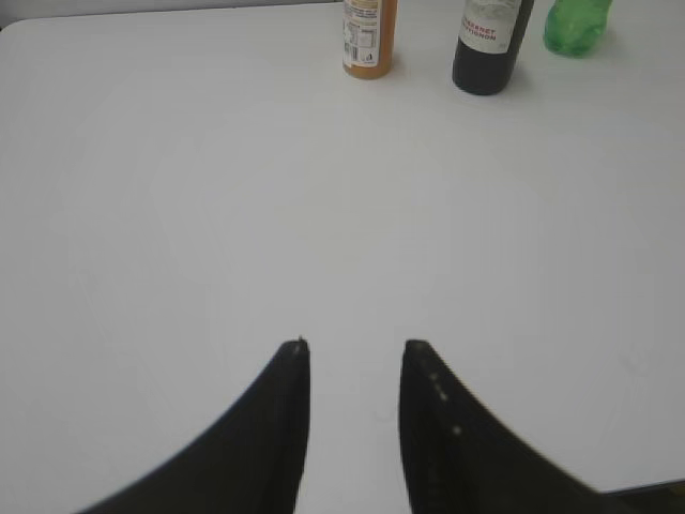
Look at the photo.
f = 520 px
Distance from the claw tips to the bottle at (493, 24) is estimated at 39 centimeters.
